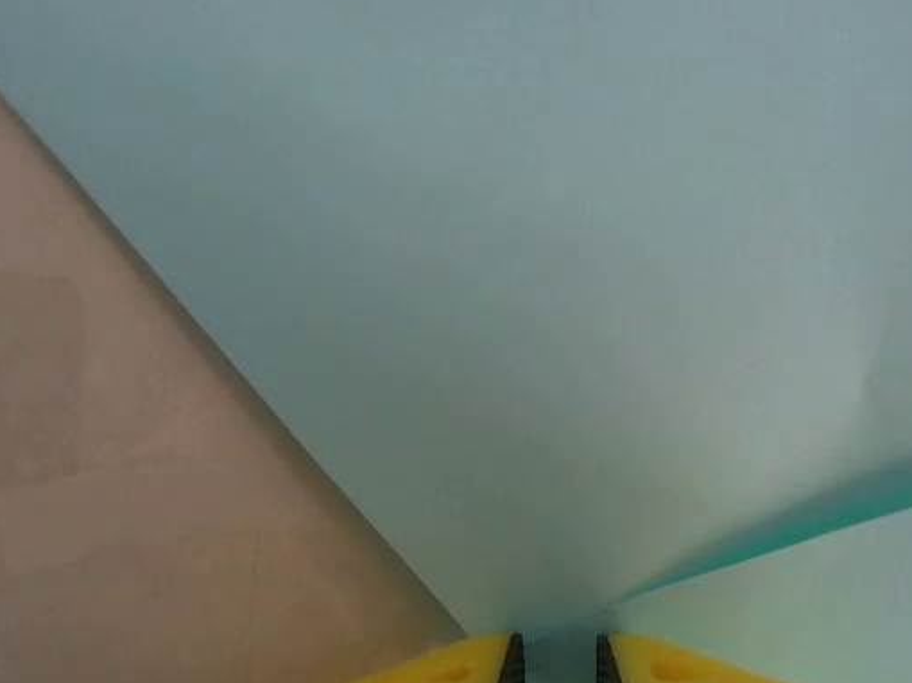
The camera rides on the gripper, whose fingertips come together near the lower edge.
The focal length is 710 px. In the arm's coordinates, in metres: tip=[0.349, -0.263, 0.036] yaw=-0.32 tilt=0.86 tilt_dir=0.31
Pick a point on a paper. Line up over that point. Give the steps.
Paper: pixel (626, 266)
Spot straight below the gripper: (492, 644)
Error right in the picture ~ 0.011 m
Error up in the picture ~ 0.054 m
Picture right, in the arm's axes = (cos(yaw), sin(yaw)) = (cos(-0.32), sin(-0.32)) = (0.949, -0.315)
Picture up, in the arm's axes = (-sin(yaw), cos(yaw)) = (0.315, 0.949)
Move = error right * picture right + error up * picture up = 0.011 * (0.949, -0.315) + 0.054 * (0.315, 0.949) = (0.027, 0.048) m
Target = tip + move = (0.349, -0.263) + (0.027, 0.048) = (0.376, -0.215) m
Distance to move = sqrt(0.027**2 + 0.048**2) = 0.055 m
Already lined up (within 0.02 m)? 0.055 >= 0.02, so no
